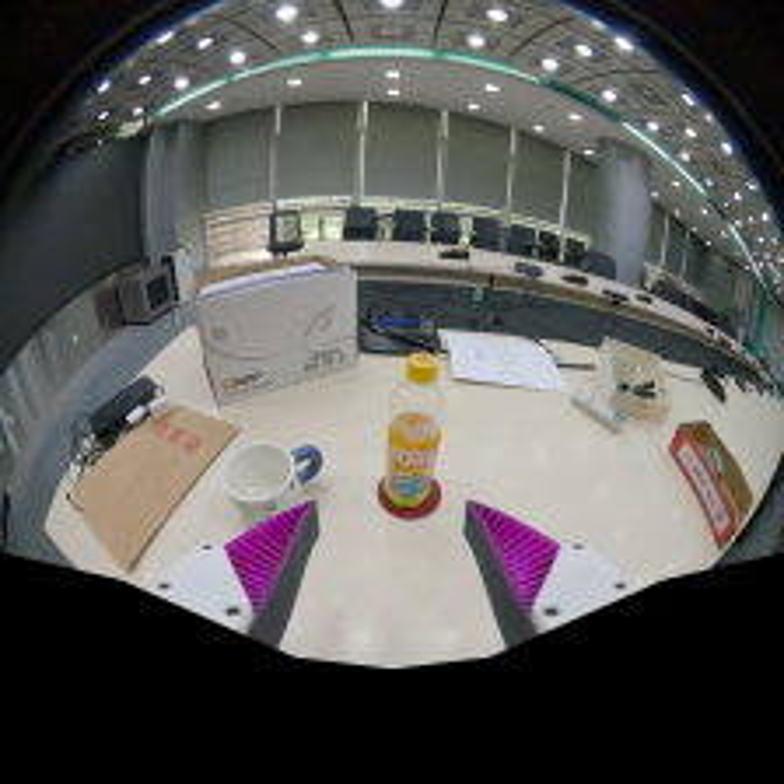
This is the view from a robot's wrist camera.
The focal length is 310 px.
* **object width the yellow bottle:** 5.1 centimeters
